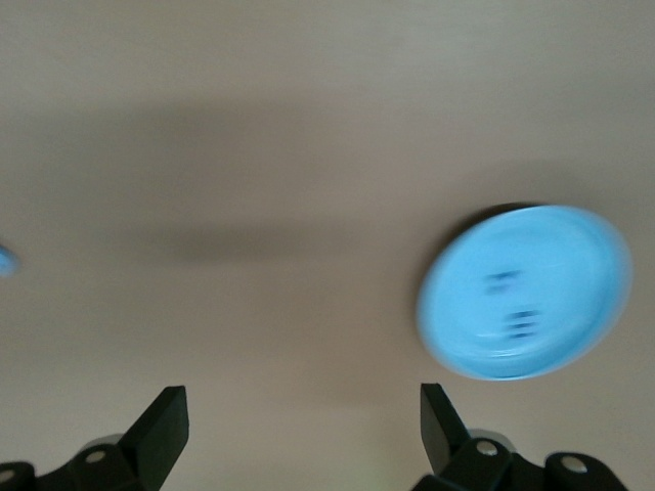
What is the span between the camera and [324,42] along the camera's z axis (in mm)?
313

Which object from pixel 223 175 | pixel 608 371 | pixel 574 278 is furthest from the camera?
pixel 608 371

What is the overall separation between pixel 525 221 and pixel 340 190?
6.96 inches

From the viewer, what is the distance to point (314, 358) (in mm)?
433

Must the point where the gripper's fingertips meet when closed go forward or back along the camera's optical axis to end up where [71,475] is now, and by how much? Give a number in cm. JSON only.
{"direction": "back", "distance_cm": 6.7}

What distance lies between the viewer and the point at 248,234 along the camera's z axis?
0.37 metres

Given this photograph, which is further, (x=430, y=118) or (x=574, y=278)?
(x=574, y=278)

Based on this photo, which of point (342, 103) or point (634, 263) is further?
point (634, 263)

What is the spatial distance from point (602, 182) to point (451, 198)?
5.65 inches

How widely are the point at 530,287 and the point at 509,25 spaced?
0.24 meters

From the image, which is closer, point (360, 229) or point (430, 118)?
point (430, 118)

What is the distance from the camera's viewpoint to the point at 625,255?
0.40 metres

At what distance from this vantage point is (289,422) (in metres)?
0.47

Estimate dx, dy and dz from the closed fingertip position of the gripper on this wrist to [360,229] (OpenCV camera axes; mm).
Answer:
(40, -76, 213)

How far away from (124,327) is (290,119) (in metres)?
0.27

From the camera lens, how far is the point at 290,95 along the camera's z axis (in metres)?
0.33

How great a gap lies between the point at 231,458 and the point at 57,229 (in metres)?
0.33

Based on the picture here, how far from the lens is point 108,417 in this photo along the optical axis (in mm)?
454

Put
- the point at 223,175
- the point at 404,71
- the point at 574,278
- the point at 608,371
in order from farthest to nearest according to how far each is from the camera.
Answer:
the point at 608,371 > the point at 574,278 > the point at 223,175 > the point at 404,71

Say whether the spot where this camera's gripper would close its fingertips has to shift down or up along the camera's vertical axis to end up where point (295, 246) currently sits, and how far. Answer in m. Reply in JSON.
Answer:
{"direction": "up", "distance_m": 0.061}

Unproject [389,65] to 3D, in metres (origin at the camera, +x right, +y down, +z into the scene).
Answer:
(0.049, -0.148, 0.321)

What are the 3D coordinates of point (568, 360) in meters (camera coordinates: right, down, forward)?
(0.254, 0.121, 0.418)

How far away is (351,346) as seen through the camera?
42.9 centimetres

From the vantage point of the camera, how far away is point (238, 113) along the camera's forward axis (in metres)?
0.33

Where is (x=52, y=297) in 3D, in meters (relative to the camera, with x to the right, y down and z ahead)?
(-0.276, 0.050, 0.390)

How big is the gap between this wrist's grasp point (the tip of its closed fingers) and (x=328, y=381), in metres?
0.30

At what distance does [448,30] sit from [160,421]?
331 mm
